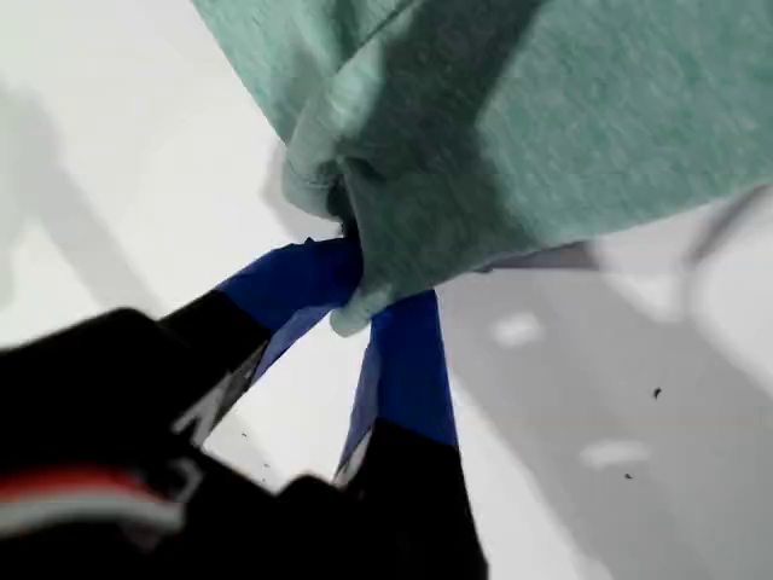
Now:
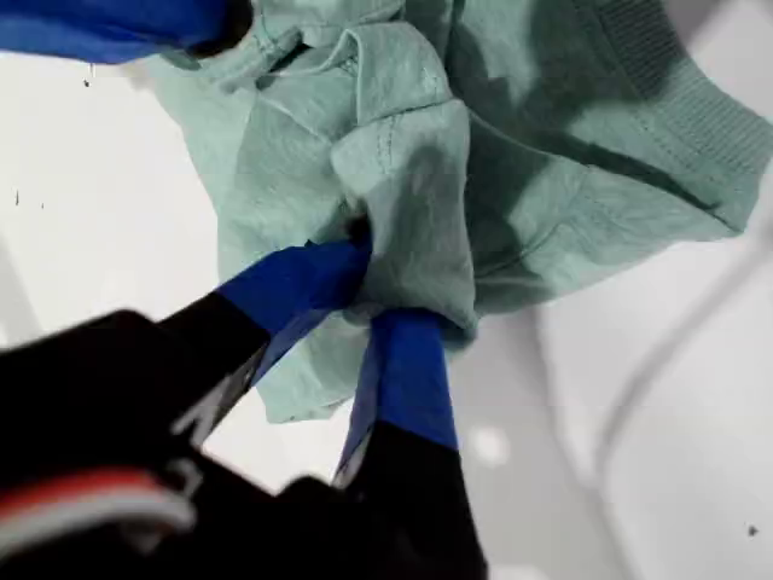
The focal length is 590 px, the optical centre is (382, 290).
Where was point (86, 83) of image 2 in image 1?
out of view
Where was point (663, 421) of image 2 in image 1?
out of view
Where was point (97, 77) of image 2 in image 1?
out of view
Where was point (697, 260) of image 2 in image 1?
out of view
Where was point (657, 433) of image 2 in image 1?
out of view
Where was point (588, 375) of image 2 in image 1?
out of view
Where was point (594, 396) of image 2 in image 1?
out of view
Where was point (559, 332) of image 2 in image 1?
out of view
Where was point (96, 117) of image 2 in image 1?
out of view
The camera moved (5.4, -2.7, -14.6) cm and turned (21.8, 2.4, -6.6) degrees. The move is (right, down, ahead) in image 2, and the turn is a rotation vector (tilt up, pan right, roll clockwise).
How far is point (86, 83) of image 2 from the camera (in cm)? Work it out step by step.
In image 1: out of view, so can't triangulate
Depth by eye ≈ 28.0 cm
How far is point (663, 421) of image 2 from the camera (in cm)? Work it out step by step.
In image 1: out of view, so can't triangulate
Depth by eye ≈ 19.2 cm
